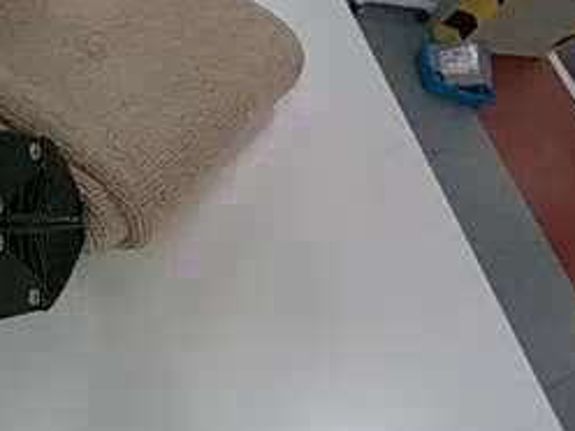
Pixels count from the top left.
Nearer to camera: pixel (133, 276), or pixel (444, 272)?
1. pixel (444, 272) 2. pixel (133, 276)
2
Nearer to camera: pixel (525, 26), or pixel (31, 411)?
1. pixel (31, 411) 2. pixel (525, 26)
1
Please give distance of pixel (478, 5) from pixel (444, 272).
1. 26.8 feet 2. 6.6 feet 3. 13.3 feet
2
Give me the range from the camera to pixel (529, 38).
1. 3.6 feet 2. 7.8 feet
2
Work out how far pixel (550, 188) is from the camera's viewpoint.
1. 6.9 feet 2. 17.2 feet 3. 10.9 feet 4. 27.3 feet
1
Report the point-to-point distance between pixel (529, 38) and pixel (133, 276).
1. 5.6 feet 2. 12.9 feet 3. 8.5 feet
3
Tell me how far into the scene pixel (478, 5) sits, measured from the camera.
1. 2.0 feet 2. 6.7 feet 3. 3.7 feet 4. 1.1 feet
2
